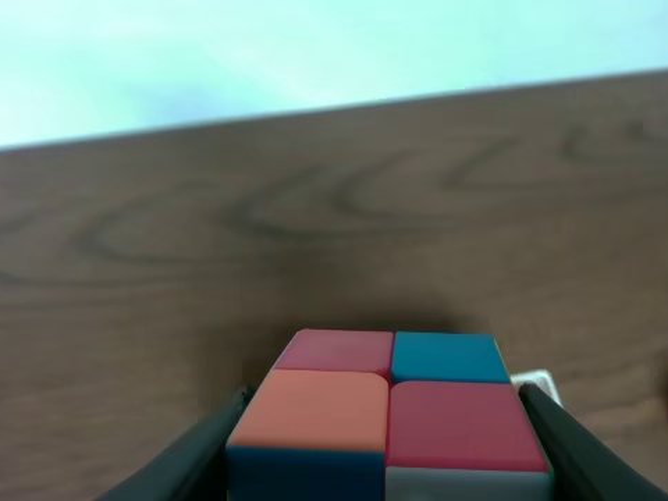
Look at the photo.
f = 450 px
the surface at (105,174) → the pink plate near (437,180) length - not in frame
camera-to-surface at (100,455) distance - 30.2 centimeters
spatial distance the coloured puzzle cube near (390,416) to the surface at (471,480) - 1.7 centimeters
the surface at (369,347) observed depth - 9.9 centimeters
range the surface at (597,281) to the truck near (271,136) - not found
